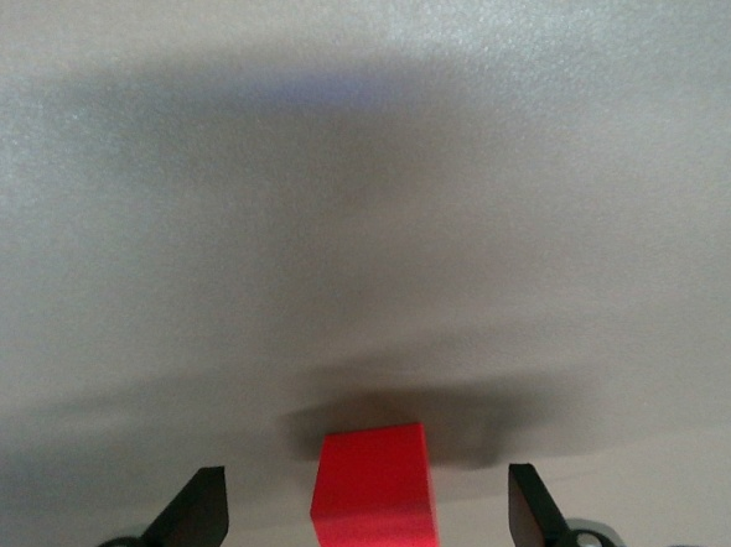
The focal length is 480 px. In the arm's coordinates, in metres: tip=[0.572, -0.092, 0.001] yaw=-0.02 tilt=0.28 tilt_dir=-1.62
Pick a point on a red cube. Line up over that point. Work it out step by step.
Red cube: at (373, 506)
Where the gripper would land: (367, 473)
Gap right in the image ≈ 0.004 m
Gap up in the image ≈ 0.012 m (measured parallel to the ground, though from here the point appears below the landing spot)
Image right, in the arm's axes = (cos(yaw), sin(yaw)) = (cos(-0.02), sin(-0.02)) = (1.000, -0.020)
Image up, in the arm's axes = (-sin(yaw), cos(yaw)) = (0.020, 1.000)
Move = gap right × image right + gap up × image up = 0.004 × (1.000, -0.020) + 0.012 × (0.020, 1.000) = (0.004, 0.012) m
Target = tip + move = (0.572, -0.092) + (0.004, 0.012) = (0.576, -0.080) m
Length of the move = √(0.004² + 0.012²) = 0.013 m
Lined up to begin with (within 0.02 m)? 0.013 < 0.02, so yes
